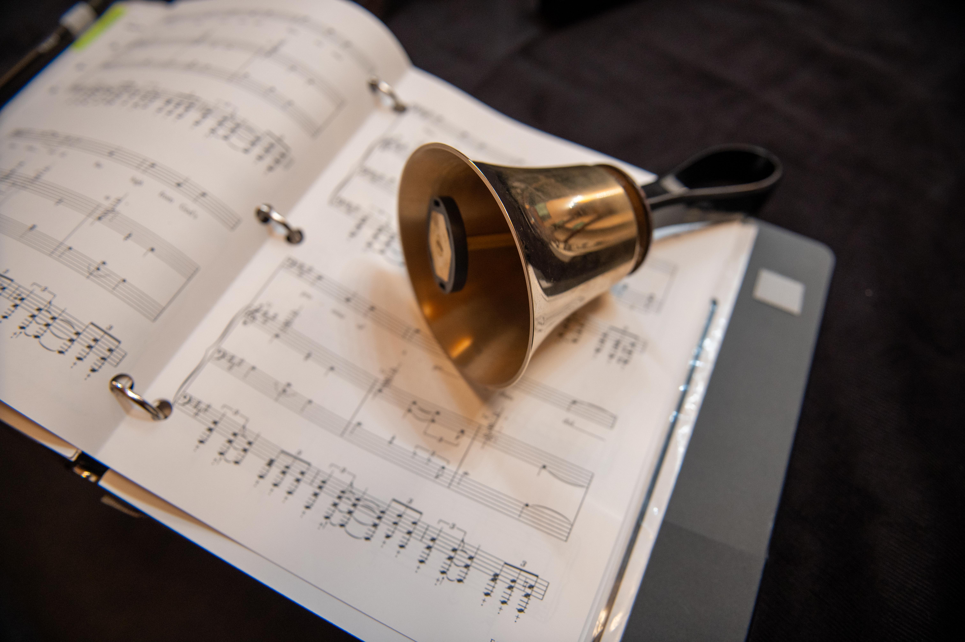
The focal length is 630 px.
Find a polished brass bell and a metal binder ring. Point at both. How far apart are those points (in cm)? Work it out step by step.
Polished brass bell: at (512, 251), depth ≈ 28.3 cm
Metal binder ring: at (131, 396), depth ≈ 24.4 cm
Gap across the image ≈ 16.2 cm
Depth gap = 28.3 − 24.4 = 3.9 cm
Straight-line distance = √(gap across the image² + depth gap²) = √(16.2² + 3.9²) = 16.7 cm
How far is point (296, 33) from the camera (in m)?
0.32
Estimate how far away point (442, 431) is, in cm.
26.3
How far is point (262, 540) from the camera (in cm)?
23.9
